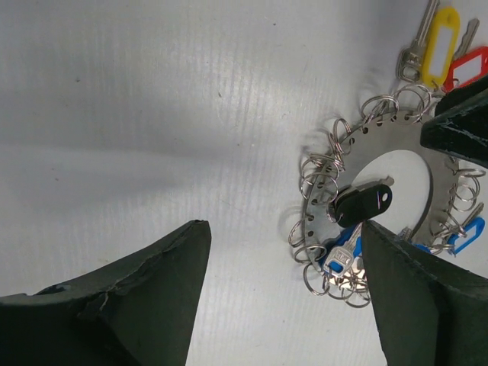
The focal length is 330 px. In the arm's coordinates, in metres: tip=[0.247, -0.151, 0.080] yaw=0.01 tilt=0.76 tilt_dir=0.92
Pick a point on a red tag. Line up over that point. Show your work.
Red tag: pixel (467, 69)
Spot straight below the gripper: (241, 196)
Gap right in the picture ≈ 0.164 m
Gap up in the picture ≈ 0.071 m
Picture right, in the arm's axes = (cos(yaw), sin(yaw)) = (cos(0.01), sin(0.01)) = (1.000, 0.010)
Picture up, in the arm's axes = (-sin(yaw), cos(yaw)) = (-0.010, 1.000)
Move = gap right · picture right + gap up · picture up = 0.164 · (1.000, 0.010) + 0.071 · (-0.010, 1.000) = (0.163, 0.073) m
New position = tip + move = (0.247, -0.151) + (0.163, 0.073) = (0.410, -0.078) m
Length of the move = √(0.163² + 0.073²) = 0.179 m
Lined up to begin with (within 0.02 m)? 0.179 ≥ 0.02, so no
